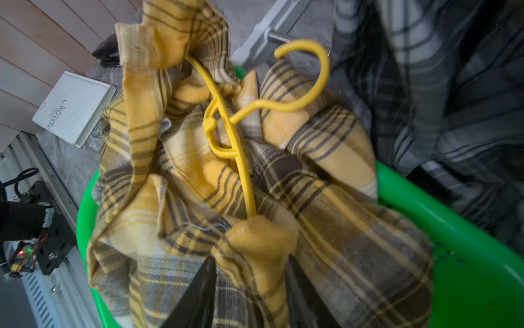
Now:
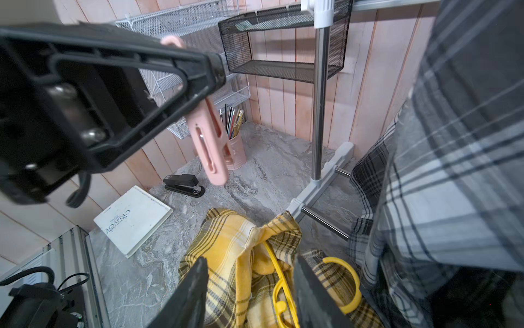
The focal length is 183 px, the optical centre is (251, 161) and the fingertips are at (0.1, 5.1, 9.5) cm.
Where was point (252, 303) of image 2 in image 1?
[171, 132]
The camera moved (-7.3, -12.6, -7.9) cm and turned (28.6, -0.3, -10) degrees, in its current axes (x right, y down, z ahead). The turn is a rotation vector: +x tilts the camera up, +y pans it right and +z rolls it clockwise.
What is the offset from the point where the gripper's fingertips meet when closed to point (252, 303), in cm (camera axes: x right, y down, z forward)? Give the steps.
Same point in image 1: (171, 132)
Lens distortion: small, but non-square pixels can throw off triangulation
Depth by eye ~ 24.1 cm
Right of the camera ~ 0.1 cm
Down from the camera ~ 17.4 cm
From the fingertips = (right, down, depth) - fingertips = (0.1, 17.4, 24.1) - (0.1, 5.1, 9.5) = (0.0, 12.3, 14.6) cm
Would the fingertips close on that exact spot? no
